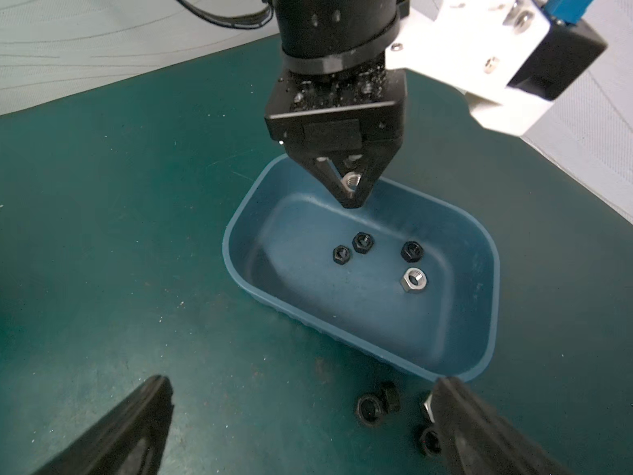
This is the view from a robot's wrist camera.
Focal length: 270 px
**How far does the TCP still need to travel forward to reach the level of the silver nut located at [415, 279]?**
20.2 centimeters

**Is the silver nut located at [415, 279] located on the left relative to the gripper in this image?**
no

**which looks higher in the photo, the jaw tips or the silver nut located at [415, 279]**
the silver nut located at [415, 279]

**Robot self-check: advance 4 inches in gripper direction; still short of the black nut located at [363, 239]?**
yes

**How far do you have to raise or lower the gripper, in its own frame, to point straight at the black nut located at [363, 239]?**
down by 6.1 centimeters

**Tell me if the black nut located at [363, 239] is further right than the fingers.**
yes

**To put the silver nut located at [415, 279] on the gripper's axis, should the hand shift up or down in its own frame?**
down

